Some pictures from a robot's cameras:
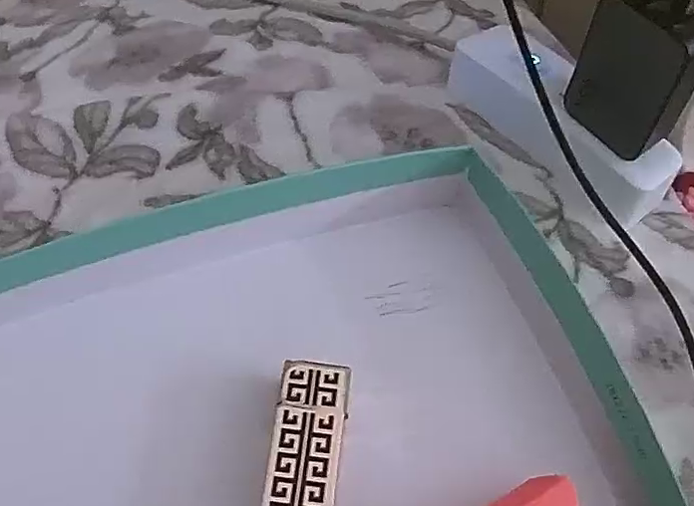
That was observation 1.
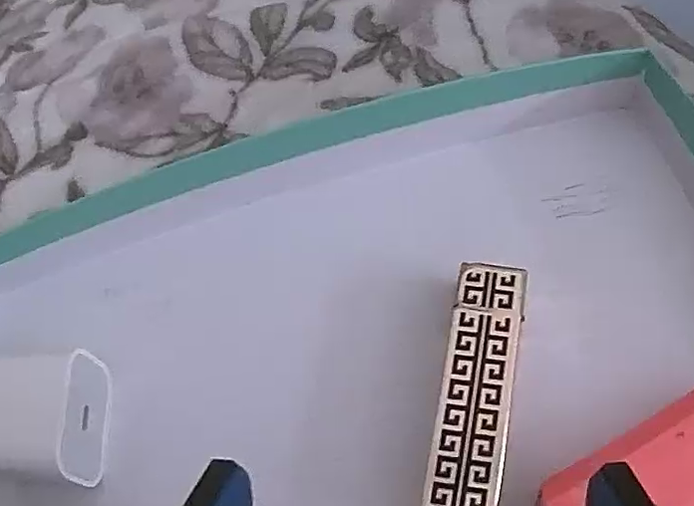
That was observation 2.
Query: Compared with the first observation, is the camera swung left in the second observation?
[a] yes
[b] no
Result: [a] yes
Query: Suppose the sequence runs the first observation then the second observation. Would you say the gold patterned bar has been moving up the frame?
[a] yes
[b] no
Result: [a] yes
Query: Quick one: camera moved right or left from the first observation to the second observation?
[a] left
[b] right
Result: [a] left
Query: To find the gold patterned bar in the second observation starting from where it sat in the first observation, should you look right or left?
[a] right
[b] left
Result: [a] right
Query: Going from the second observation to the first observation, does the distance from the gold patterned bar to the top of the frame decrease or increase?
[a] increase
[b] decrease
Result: [a] increase
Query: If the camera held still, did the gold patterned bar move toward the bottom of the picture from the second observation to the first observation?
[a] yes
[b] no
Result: [a] yes
